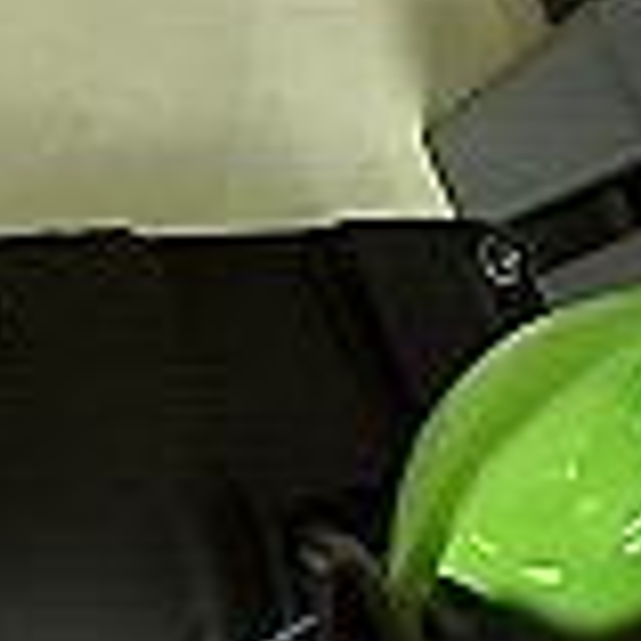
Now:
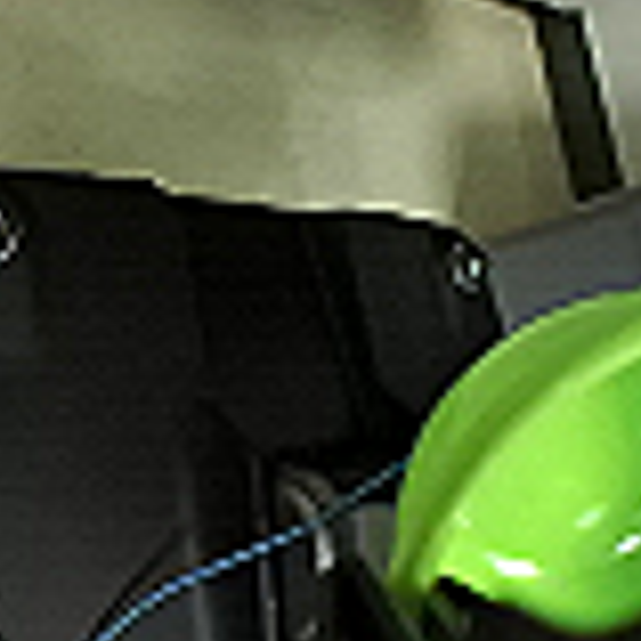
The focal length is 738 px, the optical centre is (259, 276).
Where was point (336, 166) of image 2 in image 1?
[349, 169]
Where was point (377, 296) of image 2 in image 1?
[399, 309]
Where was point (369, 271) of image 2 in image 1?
[386, 283]
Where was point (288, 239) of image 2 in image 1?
[292, 261]
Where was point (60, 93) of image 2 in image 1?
[41, 144]
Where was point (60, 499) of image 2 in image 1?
[54, 606]
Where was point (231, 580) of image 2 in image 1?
out of view
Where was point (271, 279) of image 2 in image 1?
[279, 310]
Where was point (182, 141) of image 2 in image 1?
[178, 172]
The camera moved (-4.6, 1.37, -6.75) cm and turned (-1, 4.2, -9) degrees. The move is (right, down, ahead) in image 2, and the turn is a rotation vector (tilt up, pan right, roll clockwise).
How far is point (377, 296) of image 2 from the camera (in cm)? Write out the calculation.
Same point in image 1: (399, 309)
Lens distortion: small
With the camera's turn undone = (399, 309) rotated by (1, -4.2, 9) degrees = (338, 313)
Disparity in x = 338 - 377 = -39 px
Pixels from centre = 338 - 259 = 79 px
Depth = (focal length * move right - pixels from centre * move ahead) / disparity = (738 * (-4.6) - 79 * (-6.75)) / (-39) = (-3394.8 - (-533.25)) / (-39) = -2861.55 / (-39) = 73.4 cm
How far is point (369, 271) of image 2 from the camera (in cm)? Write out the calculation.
Same point in image 1: (386, 283)
Lens distortion: small
With the camera's turn undone = (386, 283) rotated by (1, -4.2, 9) degrees = (329, 286)
Disparity in x = 329 - 369 = -40 px
Pixels from centre = 329 - 259 = 70 px
Depth = (focal length * move right - pixels from centre * move ahead) / disparity = (738 * (-4.6) - 70 * (-6.75)) / (-40) = (-3394.8 - (-472.5)) / (-40) = -2922.3 / (-40) = 73.1 cm
